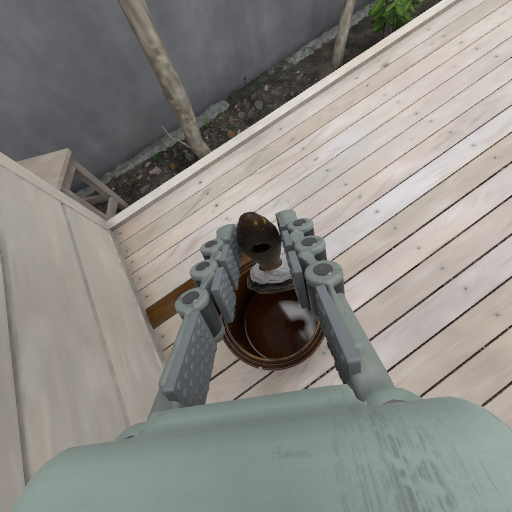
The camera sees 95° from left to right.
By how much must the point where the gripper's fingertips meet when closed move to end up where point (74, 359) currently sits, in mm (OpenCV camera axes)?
(-264, 157, 186)

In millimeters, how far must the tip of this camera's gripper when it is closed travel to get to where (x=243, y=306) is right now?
360

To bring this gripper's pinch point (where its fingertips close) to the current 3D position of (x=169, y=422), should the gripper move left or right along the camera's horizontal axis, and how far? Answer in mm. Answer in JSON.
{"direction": "left", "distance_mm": 20}

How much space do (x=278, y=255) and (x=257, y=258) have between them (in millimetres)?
18

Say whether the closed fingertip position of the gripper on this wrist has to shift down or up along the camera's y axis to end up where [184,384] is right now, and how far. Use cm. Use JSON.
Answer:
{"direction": "down", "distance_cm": 4.7}

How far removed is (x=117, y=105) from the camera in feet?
4.351

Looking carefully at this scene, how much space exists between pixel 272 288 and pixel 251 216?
0.488 ft

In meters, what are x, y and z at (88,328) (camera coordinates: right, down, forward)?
(-0.285, 0.123, 0.395)

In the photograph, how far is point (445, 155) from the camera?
588mm

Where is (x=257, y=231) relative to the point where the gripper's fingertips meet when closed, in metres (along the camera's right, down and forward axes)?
(-0.001, -0.007, -0.018)

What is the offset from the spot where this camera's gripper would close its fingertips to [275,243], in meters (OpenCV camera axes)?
(0.011, -0.001, 0.004)

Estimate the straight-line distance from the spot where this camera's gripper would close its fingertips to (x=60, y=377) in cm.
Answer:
34.1

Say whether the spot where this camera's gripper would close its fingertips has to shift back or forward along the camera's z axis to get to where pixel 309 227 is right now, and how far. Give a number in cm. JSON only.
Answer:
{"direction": "back", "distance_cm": 2.1}

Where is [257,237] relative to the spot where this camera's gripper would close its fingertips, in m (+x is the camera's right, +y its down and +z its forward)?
(-0.001, -0.004, -0.012)

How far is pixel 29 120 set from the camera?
3.853ft

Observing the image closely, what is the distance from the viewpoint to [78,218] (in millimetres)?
589

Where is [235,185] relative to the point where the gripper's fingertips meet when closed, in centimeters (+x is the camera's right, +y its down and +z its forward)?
(-6.3, -20.1, 53.7)

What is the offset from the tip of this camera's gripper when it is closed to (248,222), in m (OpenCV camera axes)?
(-0.006, -0.011, -0.024)

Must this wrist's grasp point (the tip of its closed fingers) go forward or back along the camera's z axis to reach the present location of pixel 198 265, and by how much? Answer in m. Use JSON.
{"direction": "back", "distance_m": 0.029}

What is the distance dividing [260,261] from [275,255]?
1.3 centimetres
